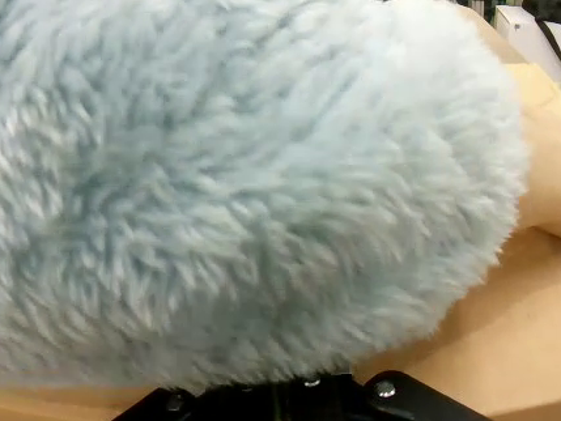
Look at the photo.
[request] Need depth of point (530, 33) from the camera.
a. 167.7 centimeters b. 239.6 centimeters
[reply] a.
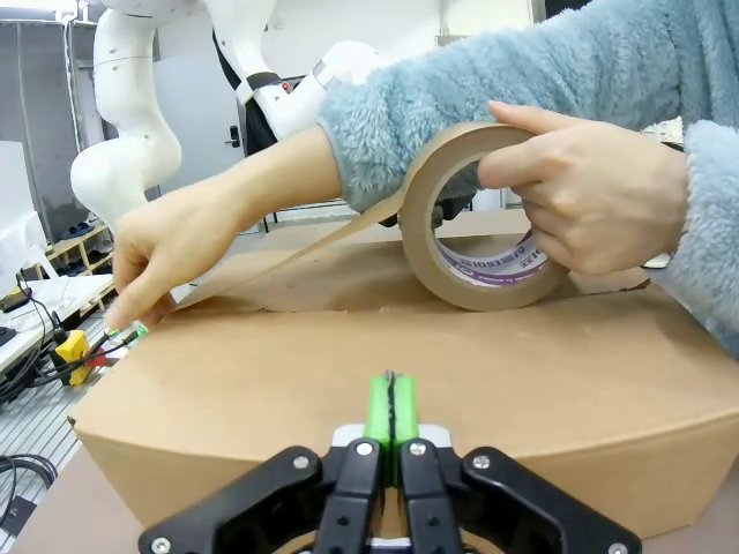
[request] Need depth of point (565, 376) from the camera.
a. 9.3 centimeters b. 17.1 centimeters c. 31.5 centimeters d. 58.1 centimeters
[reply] b.
